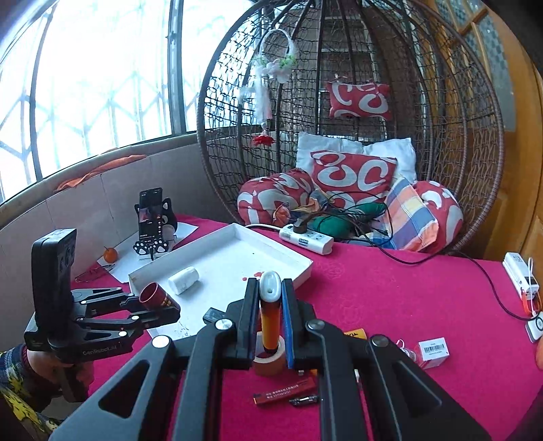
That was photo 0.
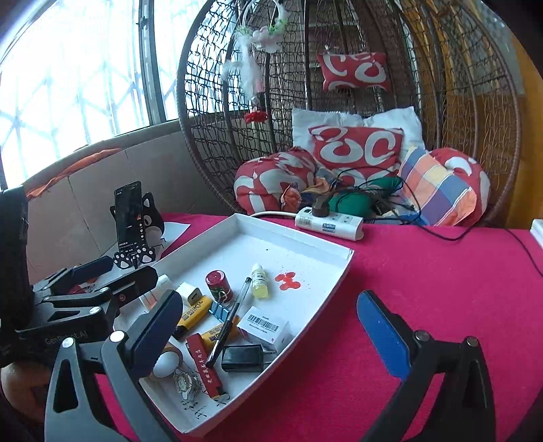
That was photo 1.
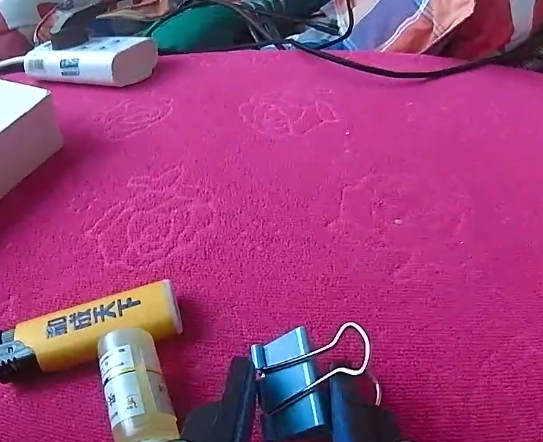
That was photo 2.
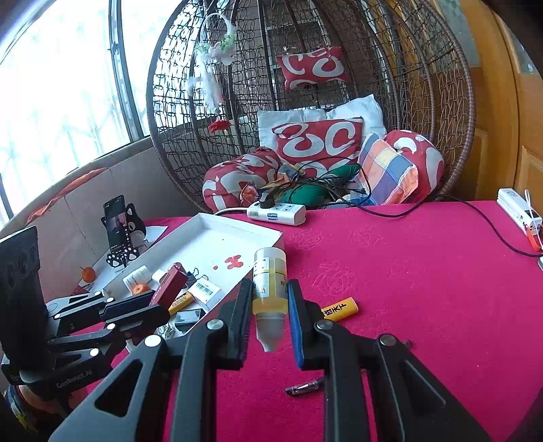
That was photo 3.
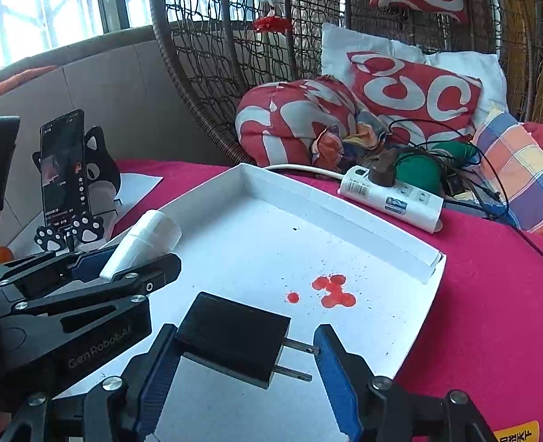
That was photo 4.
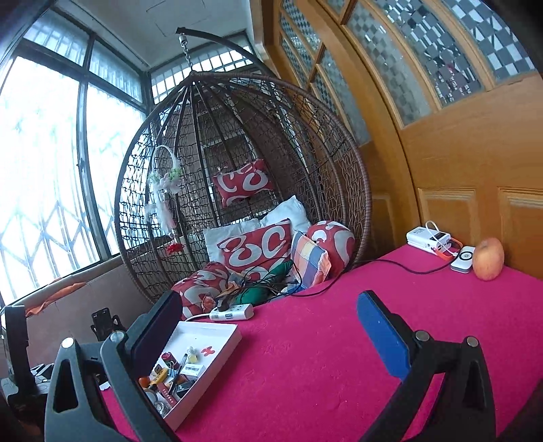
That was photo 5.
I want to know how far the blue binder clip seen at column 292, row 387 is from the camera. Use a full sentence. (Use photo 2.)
The distance between the camera and the blue binder clip seen at column 292, row 387 comes out to 4.5in.

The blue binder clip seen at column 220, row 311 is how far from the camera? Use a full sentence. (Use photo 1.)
Relative to the camera, the blue binder clip seen at column 220, row 311 sits at a depth of 10.0in.

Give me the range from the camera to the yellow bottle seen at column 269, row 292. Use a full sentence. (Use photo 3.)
The estimated depth of the yellow bottle seen at column 269, row 292 from the camera is 4.4in.

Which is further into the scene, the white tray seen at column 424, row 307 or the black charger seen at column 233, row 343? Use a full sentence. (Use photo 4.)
In terms of distance to the camera, between the white tray seen at column 424, row 307 and the black charger seen at column 233, row 343 the larger belongs to the white tray.

